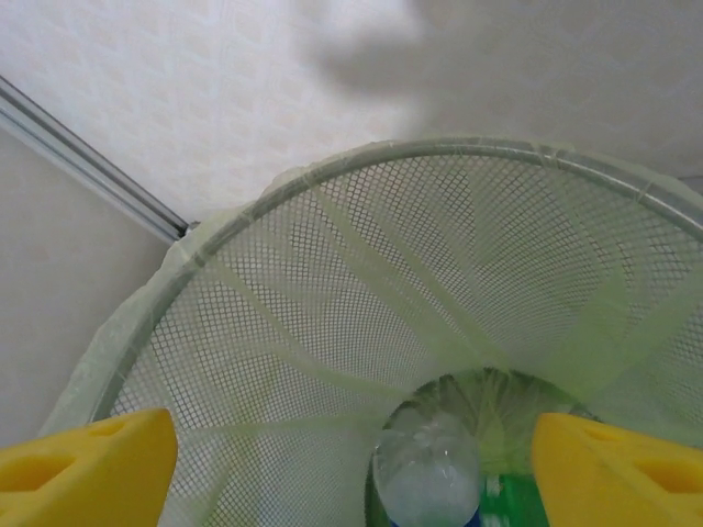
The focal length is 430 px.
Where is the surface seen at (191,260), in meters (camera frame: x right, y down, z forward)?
(-0.079, -0.003, 0.215)

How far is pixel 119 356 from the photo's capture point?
20.2 cm

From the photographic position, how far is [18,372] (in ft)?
1.819

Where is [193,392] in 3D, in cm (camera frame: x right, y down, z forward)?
(-8.2, 6.6, 22.5)

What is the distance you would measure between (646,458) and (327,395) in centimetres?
25.3

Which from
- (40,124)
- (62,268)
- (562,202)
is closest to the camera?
(562,202)

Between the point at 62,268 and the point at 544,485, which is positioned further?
the point at 62,268

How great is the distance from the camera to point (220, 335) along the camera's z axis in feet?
0.765

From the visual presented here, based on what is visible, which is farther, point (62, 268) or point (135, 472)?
point (62, 268)

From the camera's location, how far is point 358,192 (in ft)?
0.698

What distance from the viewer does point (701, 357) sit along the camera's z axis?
0.482 feet

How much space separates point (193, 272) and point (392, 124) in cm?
30.2

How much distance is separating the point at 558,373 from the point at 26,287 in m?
0.638

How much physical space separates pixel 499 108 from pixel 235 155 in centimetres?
32.4

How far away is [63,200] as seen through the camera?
613 millimetres

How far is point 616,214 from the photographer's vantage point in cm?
14.8

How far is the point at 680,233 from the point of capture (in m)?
0.128
